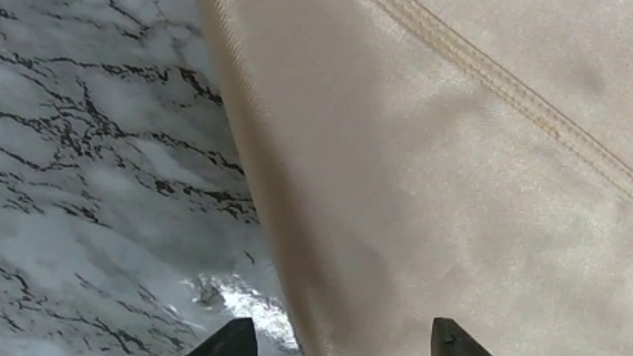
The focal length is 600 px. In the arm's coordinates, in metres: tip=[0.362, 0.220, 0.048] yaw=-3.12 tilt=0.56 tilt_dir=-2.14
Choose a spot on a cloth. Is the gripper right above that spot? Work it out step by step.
Cloth: pixel (543, 115)
Spot straight below the gripper: (310, 281)
Offset right in the picture: about 0.070 m
Offset up in the picture: about 0.043 m
Picture right, in the arm's axes = (cos(yaw), sin(yaw)) = (cos(-3.12), sin(-3.12)) = (-1.000, -0.022)
Picture up, in the arm's axes = (-sin(yaw), cos(yaw)) = (0.022, -1.000)
Move = offset right * picture right + offset up * picture up = 0.070 * (-1.000, -0.022) + 0.043 * (0.022, -1.000) = (-0.069, -0.045) m
Goal = tip + move = (0.362, 0.220) + (-0.069, -0.045) = (0.293, 0.175) m
Length of the move = sqrt((-0.069)^2 + (-0.045)^2) = 0.082 m
Lined up (within 0.02 m)? 0.082 >= 0.02, so no
